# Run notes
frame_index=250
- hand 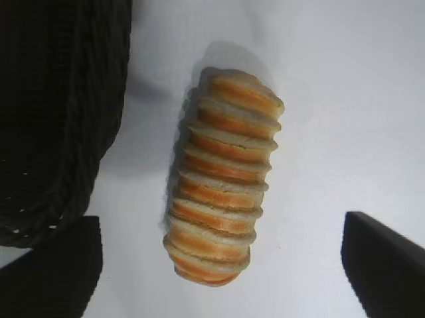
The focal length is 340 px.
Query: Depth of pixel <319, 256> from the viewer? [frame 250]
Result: 235 millimeters
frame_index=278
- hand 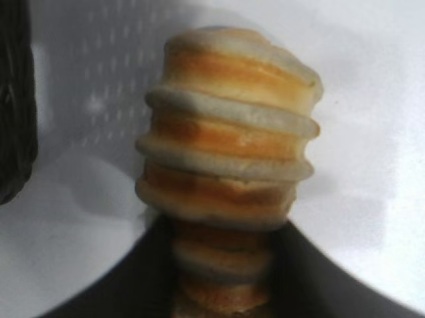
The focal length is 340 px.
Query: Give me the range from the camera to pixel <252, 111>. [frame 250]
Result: 209 millimeters
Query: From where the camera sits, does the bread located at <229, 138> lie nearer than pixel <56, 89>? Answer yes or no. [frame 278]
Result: yes
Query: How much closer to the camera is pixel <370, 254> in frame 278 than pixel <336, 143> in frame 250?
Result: 80 millimeters
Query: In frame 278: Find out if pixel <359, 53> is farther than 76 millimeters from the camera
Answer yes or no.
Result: yes
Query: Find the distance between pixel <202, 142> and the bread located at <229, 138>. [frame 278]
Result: 8 millimeters
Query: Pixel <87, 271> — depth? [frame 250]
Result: 111 millimeters
